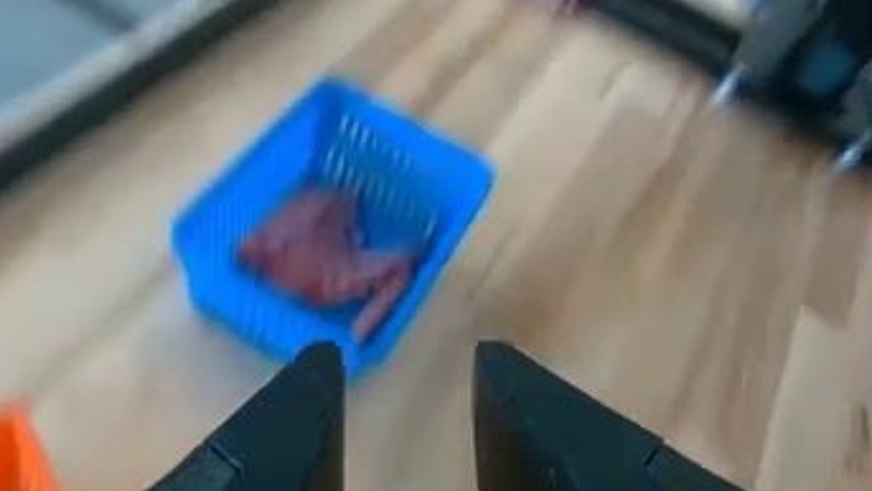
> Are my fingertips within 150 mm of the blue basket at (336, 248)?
no
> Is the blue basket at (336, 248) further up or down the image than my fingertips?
up
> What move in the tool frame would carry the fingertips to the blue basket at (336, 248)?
left 14 mm; down 104 mm; forward 332 mm
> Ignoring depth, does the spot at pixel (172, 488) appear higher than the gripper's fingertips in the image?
no
